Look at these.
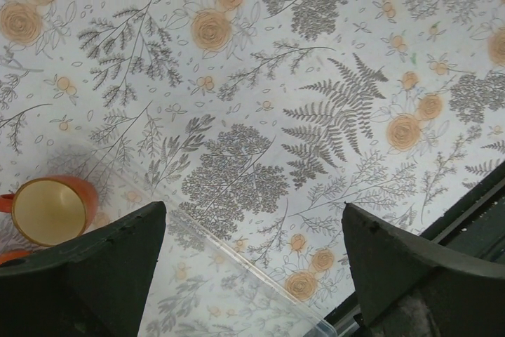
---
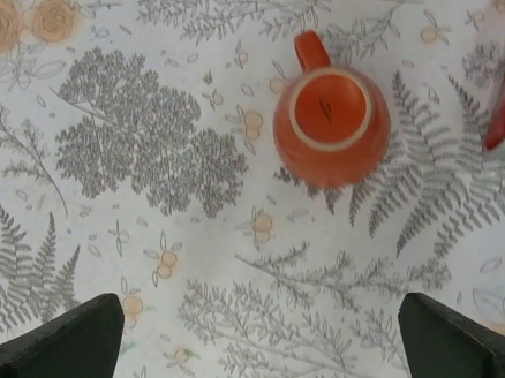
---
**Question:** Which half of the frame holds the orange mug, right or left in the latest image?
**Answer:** right

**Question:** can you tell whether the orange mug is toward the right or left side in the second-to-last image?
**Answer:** left

